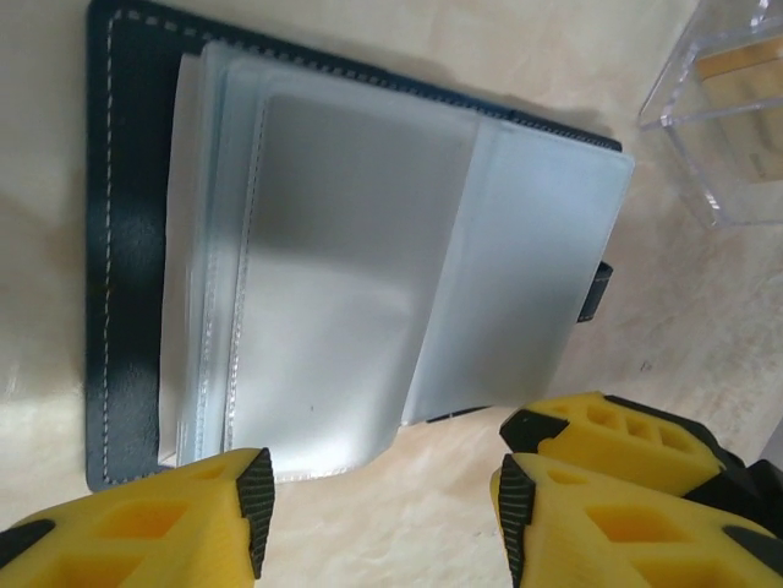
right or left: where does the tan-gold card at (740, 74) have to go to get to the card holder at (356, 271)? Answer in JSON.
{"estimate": "left"}
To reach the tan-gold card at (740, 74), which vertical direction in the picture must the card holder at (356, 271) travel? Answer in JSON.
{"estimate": "up"}
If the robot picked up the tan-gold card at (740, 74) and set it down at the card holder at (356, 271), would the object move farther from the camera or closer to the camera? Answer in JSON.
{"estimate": "closer"}
